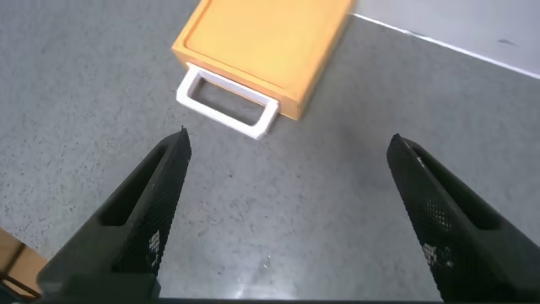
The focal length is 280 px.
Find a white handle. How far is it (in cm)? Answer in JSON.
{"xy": [196, 74], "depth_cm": 40.1}
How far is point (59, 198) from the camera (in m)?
0.426
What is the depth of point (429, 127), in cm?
39.2
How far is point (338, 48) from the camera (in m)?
0.435
